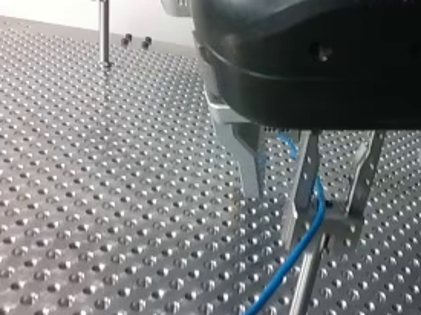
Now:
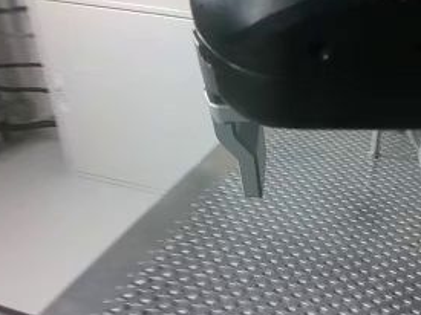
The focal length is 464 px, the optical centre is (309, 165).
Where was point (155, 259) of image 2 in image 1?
out of view
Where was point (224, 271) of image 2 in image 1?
out of view
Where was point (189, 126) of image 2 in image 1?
out of view
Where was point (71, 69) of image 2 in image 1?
out of view
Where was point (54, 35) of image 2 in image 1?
out of view
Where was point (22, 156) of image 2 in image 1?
out of view
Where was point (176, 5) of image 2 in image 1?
out of view
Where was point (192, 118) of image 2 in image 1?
out of view
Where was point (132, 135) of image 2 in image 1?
out of view
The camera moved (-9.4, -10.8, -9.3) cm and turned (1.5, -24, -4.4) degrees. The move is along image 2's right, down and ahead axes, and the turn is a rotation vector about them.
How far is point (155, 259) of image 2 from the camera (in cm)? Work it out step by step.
Same point in image 1: out of view, so can't triangulate
Depth by eye ≈ 51.8 cm
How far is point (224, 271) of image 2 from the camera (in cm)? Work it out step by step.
Same point in image 1: out of view, so can't triangulate
Depth by eye ≈ 50.9 cm
